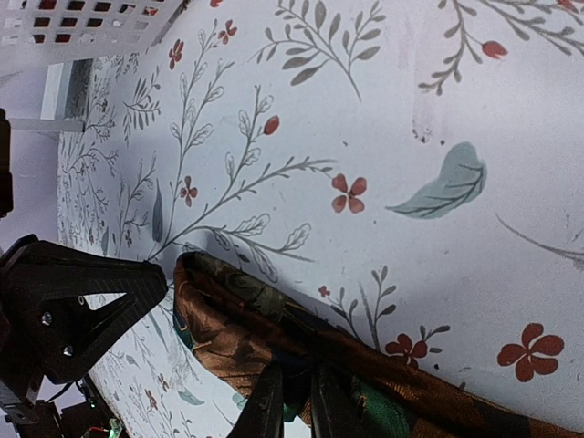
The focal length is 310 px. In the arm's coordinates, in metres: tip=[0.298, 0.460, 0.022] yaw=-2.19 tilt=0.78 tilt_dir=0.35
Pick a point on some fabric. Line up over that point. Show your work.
Fabric: pixel (240, 326)
Spot straight below the gripper: (314, 365)
Error right in the image: about -0.018 m
Error up in the image: about 0.017 m
Image right, in the arm's axes = (cos(yaw), sin(yaw)) = (cos(-2.19), sin(-2.19)) = (-0.580, -0.814)
Image up, in the arm's axes = (-sin(yaw), cos(yaw)) = (0.814, -0.580)
Move = error right * image right + error up * image up = -0.018 * (-0.580, -0.814) + 0.017 * (0.814, -0.580) = (0.024, 0.005) m
Goal = tip + move = (0.298, 0.460) + (0.024, 0.005) = (0.322, 0.465) m
Length of the move = sqrt(0.024^2 + 0.005^2) = 0.025 m
Already lined up (within 0.02 m)? 0.025 >= 0.02, so no
